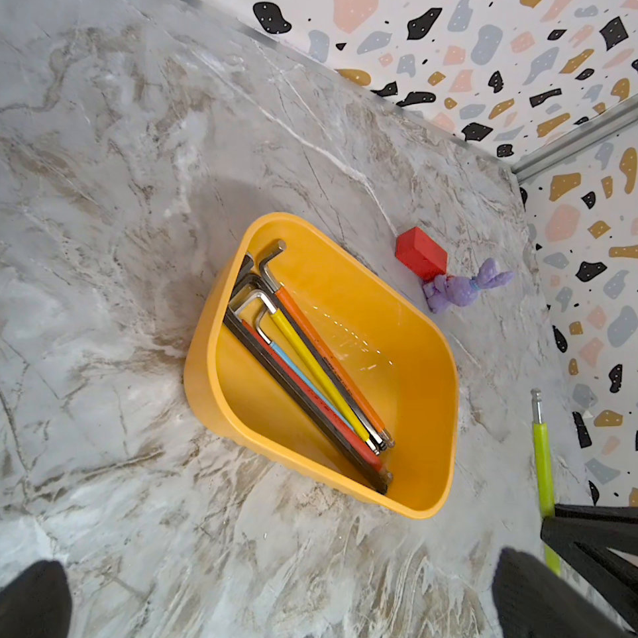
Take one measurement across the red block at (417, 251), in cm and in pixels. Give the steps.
Actual size ≈ 6.4 cm
Opposite edges: (399, 235), (442, 273)
Apparent size = sqrt((442 - 399)^2 + (273 - 235)^2) = 57 px
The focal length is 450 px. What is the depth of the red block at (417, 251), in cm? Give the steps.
Depth = focal length * actual size / apparent size = 450 * 6.4 / 57 = 50.5 cm
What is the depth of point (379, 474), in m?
0.388
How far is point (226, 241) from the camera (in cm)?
37.2
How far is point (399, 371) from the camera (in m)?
0.437
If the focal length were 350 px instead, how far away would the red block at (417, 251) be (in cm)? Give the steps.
Depth = focal length * actual size / apparent size = 350 * 6.4 / 57 = 39.3 cm
